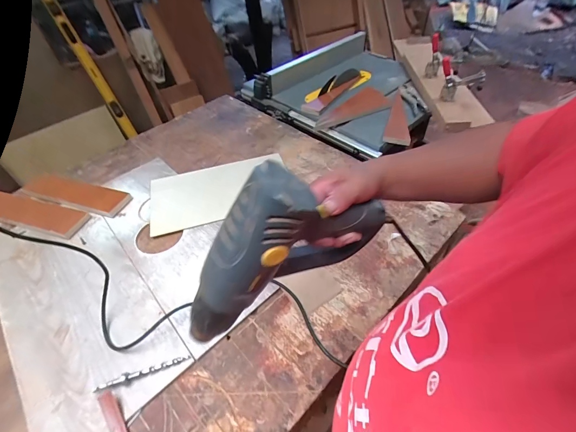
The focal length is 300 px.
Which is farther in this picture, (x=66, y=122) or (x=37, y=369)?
(x=66, y=122)

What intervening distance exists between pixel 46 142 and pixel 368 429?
1870 millimetres

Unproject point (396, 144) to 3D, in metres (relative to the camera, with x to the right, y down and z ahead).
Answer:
(0.330, -0.217, 0.918)

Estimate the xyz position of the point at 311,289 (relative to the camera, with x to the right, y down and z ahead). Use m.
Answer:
(0.046, 0.146, 0.601)

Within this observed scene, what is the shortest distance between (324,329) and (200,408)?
242 millimetres

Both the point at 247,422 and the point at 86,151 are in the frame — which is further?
the point at 86,151

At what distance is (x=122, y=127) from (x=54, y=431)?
5.604ft

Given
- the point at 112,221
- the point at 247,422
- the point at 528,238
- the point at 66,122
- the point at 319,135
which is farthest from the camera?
the point at 66,122

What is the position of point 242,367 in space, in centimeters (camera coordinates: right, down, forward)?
(-7.9, 26.2, 52.2)

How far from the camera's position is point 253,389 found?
50.0 cm

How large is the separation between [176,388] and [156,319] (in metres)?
0.136

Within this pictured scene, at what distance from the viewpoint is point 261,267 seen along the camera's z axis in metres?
0.302

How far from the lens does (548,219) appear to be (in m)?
0.198

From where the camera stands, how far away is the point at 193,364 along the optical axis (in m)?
0.527

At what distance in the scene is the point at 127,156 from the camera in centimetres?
101.4

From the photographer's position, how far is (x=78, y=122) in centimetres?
161.2

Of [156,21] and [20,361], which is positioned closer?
[20,361]

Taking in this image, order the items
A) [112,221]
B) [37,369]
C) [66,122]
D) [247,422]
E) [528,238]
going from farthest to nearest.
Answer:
[66,122] > [112,221] > [37,369] > [247,422] > [528,238]

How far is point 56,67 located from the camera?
146.2 cm

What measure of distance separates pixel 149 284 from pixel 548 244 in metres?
0.652

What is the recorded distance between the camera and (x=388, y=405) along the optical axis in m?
0.252

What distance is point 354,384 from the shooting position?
1.047ft

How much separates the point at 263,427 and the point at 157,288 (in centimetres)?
33.6
